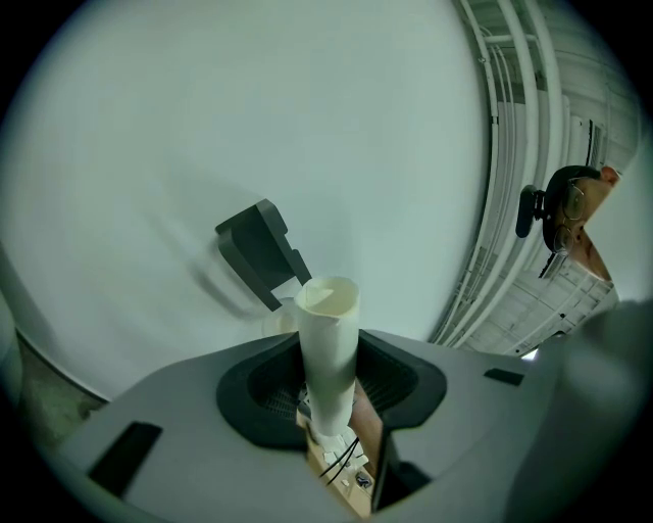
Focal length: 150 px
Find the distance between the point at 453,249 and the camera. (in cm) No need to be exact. Around 90 cm.
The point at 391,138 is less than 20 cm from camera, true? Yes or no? No.
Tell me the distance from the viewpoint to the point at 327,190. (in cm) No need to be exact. Around 28 cm.
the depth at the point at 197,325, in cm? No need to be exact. Around 26 cm.
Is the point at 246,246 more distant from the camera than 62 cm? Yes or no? No.
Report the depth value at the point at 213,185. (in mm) Around 186 mm.
